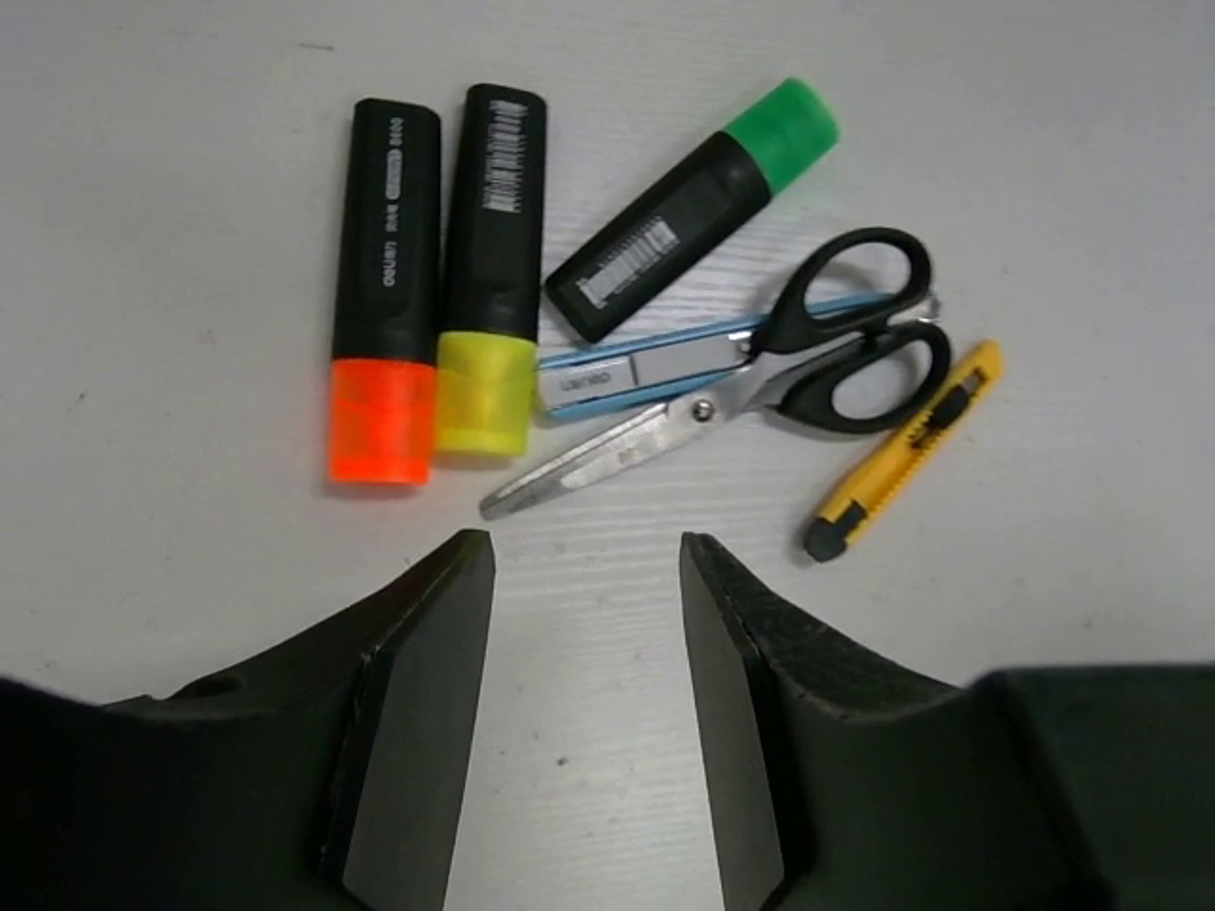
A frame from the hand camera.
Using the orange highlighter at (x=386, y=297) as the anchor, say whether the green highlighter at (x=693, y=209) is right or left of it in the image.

right

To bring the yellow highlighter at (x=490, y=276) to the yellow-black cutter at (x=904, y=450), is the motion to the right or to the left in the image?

right

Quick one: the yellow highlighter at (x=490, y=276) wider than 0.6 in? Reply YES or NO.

YES

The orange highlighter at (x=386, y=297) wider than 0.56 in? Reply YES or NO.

YES

